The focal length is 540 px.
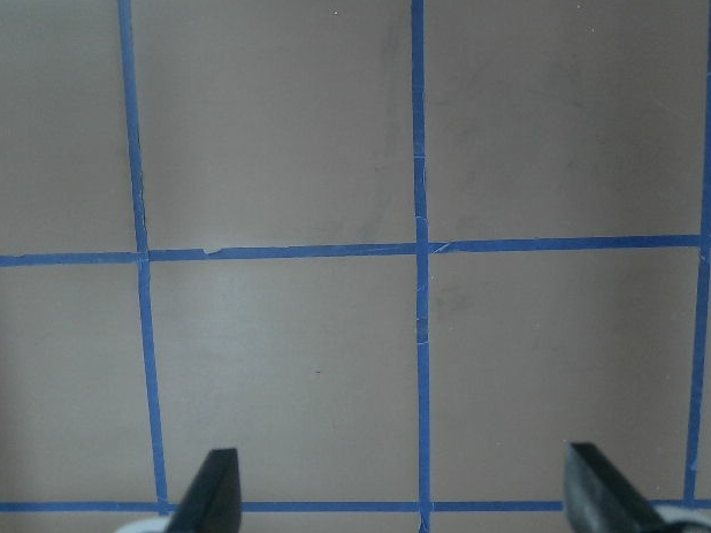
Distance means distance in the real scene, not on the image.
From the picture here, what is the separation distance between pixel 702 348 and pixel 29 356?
598mm

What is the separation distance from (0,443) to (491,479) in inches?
18.13

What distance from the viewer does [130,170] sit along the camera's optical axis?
462 millimetres

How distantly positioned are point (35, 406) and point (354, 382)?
0.300 meters

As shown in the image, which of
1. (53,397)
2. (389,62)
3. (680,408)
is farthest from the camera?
(53,397)

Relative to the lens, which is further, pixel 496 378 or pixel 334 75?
pixel 496 378

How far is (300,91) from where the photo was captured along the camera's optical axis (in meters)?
0.443

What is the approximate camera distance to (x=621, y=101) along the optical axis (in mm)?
430

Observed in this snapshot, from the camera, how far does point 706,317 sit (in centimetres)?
45.1

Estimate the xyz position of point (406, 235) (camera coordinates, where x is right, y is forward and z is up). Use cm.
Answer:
(4.4, 45.5, 2.6)

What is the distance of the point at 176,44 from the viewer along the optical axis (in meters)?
0.444

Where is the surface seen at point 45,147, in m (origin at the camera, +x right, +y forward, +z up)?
(-0.268, 0.463, 0.103)

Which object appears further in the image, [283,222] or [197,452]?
[197,452]

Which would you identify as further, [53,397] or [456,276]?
[53,397]

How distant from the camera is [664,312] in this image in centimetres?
45.3

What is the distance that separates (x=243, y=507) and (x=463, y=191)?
351mm

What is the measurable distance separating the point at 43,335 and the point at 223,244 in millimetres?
190

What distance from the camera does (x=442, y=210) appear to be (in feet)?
1.479

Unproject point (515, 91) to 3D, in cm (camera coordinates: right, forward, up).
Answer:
(13.0, 43.4, 14.2)

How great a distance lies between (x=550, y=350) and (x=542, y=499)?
0.457ft

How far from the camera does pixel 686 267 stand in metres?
0.446

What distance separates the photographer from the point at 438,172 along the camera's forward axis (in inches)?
17.58

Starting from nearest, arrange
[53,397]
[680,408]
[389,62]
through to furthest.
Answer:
[389,62], [680,408], [53,397]
